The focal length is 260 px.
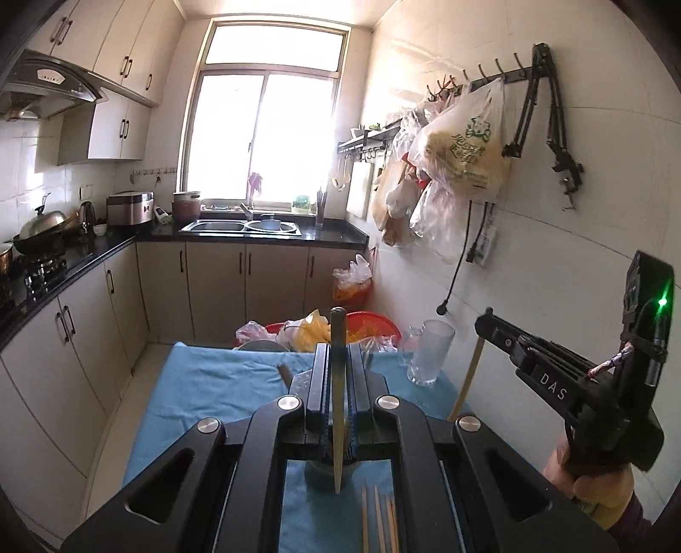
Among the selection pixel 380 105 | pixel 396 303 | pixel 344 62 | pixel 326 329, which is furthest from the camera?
pixel 344 62

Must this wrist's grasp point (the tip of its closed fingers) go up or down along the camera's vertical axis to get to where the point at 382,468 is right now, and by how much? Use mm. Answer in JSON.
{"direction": "down", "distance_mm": 289}

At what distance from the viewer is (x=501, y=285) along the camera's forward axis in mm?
597

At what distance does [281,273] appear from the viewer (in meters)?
1.521

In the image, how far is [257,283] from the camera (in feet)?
4.949

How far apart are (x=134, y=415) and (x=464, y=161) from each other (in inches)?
68.38

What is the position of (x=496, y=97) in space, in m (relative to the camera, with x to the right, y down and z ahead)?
(0.431, -0.508, 0.479)

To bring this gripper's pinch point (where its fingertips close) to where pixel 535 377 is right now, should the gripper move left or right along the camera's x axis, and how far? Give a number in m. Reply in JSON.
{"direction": "right", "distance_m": 0.104}

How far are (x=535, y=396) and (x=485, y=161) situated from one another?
57.1cm

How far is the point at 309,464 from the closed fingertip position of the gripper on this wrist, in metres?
0.282

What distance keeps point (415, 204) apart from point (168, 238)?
1324mm

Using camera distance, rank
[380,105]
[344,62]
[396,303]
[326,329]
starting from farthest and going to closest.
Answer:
1. [344,62]
2. [380,105]
3. [396,303]
4. [326,329]

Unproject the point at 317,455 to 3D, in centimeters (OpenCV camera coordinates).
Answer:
(-0.6, 5.3, 6.7)

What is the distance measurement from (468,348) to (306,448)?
0.766 metres

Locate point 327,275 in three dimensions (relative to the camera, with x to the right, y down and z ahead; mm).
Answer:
(-65, -45, 1590)

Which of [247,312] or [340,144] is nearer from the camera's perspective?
[247,312]

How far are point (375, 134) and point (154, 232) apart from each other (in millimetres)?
1388

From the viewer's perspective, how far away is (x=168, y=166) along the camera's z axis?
1.533m

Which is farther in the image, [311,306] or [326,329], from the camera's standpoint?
[311,306]

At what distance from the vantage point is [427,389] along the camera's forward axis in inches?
22.72

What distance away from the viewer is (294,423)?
0.241 feet

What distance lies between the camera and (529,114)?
1.331 feet

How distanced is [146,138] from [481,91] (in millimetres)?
2147

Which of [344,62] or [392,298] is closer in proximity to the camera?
[392,298]

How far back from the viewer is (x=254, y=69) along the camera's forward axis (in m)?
1.458

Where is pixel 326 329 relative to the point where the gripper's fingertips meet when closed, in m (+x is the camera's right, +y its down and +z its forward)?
(-0.046, 0.142, 0.874)

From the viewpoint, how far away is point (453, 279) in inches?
30.40
